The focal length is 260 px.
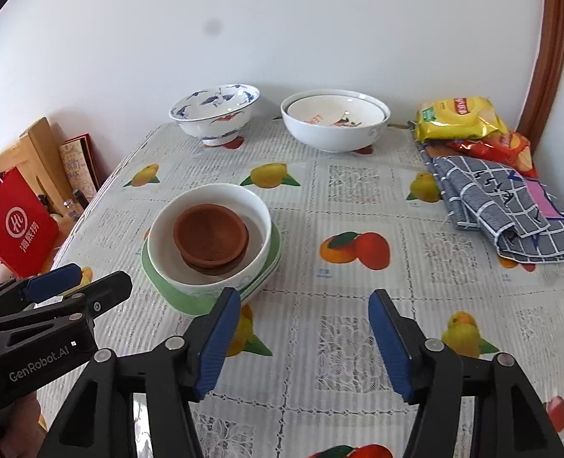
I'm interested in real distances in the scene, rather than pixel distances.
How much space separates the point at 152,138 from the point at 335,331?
0.571 m

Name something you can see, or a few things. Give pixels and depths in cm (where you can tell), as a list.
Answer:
- blue-patterned bowl (215, 113)
- folded checked cloth (506, 205)
- white bowl (254, 210): 25.8 cm

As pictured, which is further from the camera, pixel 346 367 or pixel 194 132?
pixel 194 132

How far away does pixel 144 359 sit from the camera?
6.8 cm

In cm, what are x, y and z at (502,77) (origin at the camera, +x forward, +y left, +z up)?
(36.6, -51.6, 36.9)

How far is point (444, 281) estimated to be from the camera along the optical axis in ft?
0.840

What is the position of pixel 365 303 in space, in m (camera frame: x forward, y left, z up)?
(0.252, -0.085, -0.078)

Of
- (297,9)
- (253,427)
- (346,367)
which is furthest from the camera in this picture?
(297,9)

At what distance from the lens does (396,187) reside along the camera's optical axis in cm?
36.4

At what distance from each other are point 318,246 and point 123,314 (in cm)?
25.6

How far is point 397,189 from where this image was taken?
36.2 centimetres

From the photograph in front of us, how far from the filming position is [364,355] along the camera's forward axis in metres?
0.215

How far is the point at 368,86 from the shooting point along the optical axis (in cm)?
48.2

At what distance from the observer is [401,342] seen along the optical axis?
70mm

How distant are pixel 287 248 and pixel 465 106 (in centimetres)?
43.1

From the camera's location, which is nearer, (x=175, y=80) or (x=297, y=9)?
(x=297, y=9)

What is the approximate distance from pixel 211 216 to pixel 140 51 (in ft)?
1.797

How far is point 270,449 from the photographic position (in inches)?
6.41
